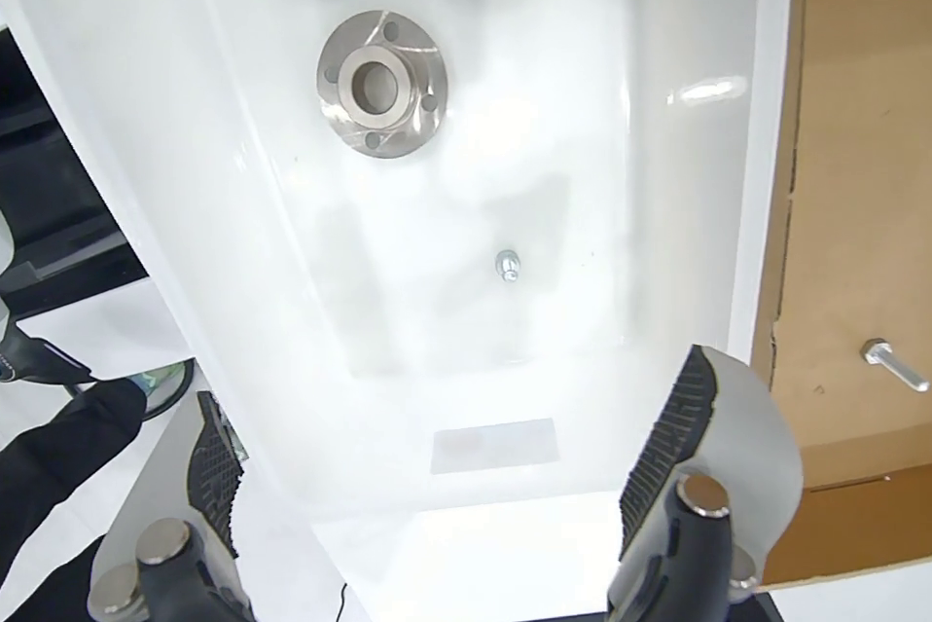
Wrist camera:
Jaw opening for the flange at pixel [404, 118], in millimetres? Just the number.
55

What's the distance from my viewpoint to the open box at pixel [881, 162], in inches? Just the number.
8.2

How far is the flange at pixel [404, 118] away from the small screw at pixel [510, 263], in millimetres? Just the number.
83

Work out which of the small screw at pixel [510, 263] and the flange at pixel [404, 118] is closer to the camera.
flange

